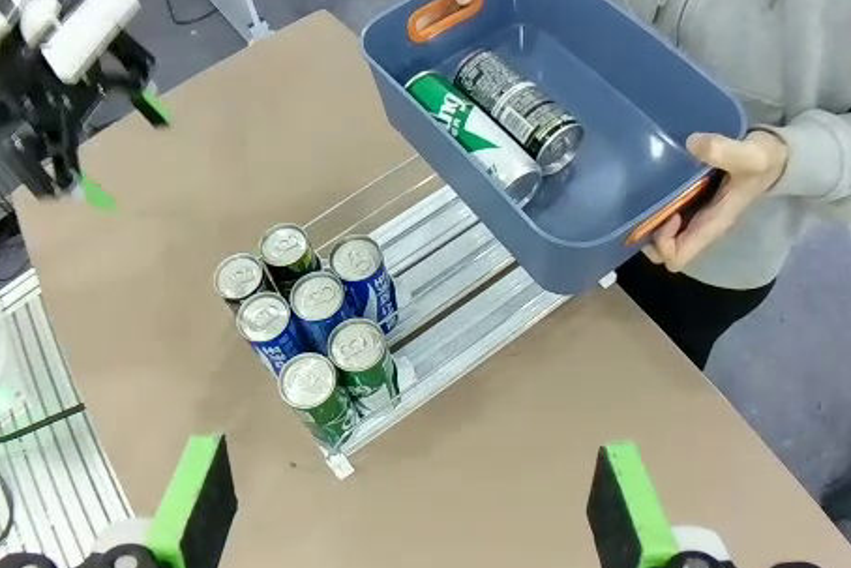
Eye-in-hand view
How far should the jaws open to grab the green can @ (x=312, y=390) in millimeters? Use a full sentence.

The width of the green can @ (x=312, y=390) is 45 mm.

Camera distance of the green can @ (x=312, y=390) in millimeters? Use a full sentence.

The green can @ (x=312, y=390) is at a depth of 578 mm.

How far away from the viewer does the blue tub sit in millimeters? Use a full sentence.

The camera sees the blue tub at a depth of 535 mm.

